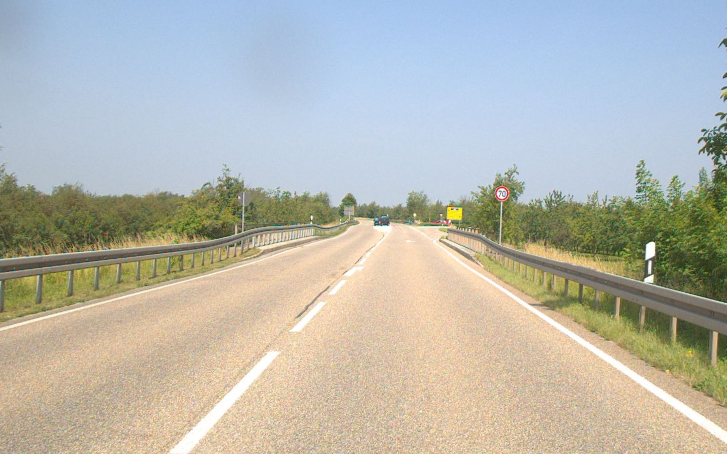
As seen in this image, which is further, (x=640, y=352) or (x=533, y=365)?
(x=640, y=352)

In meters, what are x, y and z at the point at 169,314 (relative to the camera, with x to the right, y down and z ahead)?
(-3.04, 1.30, 13.14)

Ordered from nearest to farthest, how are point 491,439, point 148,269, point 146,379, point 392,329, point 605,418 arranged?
1. point 491,439
2. point 605,418
3. point 146,379
4. point 392,329
5. point 148,269

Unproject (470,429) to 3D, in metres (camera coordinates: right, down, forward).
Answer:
(0.80, 1.46, 6.16)

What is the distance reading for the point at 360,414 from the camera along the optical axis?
21.4 ft

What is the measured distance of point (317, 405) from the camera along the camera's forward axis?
6.93 meters

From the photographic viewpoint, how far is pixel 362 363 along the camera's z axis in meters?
8.80

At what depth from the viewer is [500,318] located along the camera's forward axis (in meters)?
13.1

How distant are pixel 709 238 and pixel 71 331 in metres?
15.2

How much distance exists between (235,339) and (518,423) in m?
5.07

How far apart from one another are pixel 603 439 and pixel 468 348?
4235 mm

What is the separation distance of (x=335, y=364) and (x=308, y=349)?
1033 millimetres

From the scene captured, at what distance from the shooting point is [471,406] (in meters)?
6.84

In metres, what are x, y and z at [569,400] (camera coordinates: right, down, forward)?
(1.80, 1.44, 7.06)

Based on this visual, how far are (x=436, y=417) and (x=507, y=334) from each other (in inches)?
197

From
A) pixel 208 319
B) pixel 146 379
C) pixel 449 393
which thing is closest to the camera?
pixel 449 393

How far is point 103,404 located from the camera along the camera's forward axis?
6.82 m

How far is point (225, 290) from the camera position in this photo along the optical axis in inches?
697

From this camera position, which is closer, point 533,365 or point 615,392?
point 615,392

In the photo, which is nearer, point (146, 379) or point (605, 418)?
point (605, 418)

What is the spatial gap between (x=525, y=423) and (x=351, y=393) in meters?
1.70

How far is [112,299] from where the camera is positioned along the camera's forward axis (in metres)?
15.4

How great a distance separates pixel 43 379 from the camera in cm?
783
